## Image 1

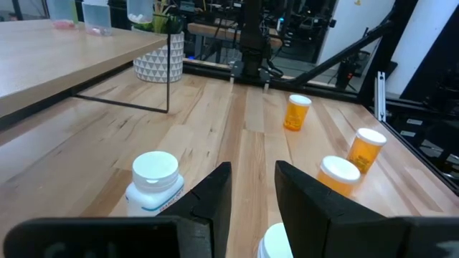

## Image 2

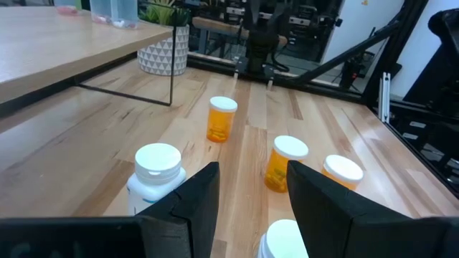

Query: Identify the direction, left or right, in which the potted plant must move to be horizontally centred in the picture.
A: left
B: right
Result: B
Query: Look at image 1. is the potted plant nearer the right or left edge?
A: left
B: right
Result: A
